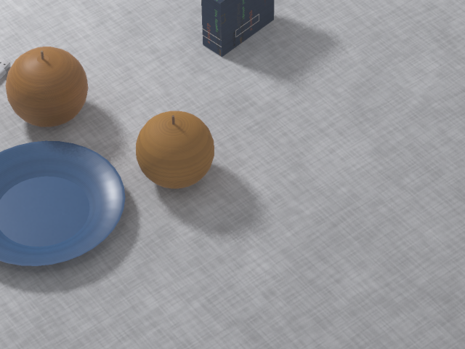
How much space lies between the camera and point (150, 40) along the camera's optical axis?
155.6 cm

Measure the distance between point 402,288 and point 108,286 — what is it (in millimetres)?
269

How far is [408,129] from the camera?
146.0 centimetres

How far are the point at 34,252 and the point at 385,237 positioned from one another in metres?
0.328

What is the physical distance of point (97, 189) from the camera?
1396 millimetres

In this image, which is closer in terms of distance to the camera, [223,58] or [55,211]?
[55,211]

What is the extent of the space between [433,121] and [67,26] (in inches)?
16.17

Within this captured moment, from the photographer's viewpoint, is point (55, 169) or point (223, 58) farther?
point (223, 58)

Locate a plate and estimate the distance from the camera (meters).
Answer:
(55, 202), 1.393 meters

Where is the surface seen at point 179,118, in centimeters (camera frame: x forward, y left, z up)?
(137.6, 5.0, 5.3)

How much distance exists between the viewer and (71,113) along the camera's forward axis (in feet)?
4.720

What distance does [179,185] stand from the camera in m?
1.381

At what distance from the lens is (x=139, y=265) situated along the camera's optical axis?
52.89 inches

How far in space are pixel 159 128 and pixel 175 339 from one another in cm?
20.8

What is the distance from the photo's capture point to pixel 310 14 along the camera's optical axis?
1582mm

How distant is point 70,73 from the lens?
142.6 centimetres

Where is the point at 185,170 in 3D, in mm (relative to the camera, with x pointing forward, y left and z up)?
(1366, 44, 4)
